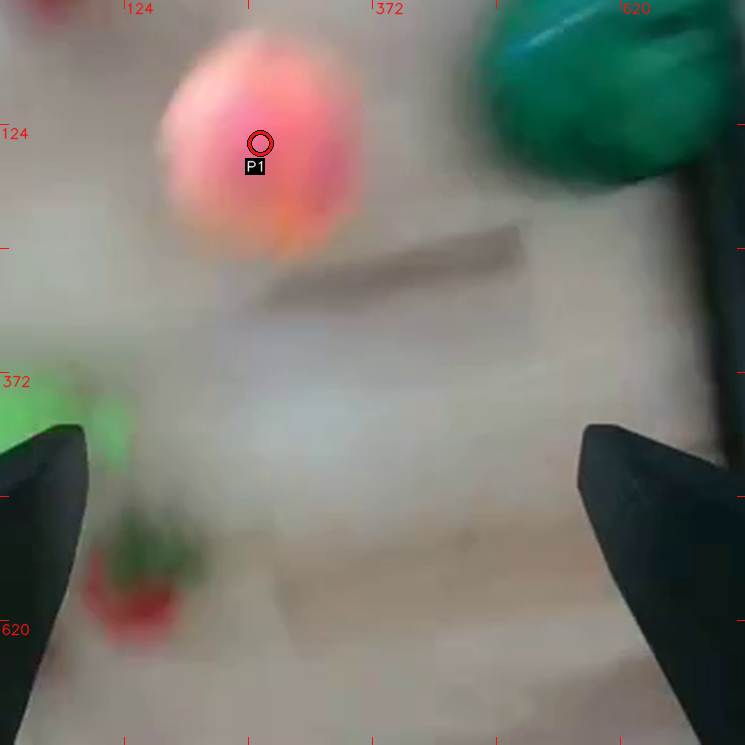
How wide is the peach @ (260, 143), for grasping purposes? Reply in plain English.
About 5.2 centimetres across.
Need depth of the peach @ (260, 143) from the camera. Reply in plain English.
That's 18.4 centimetres.
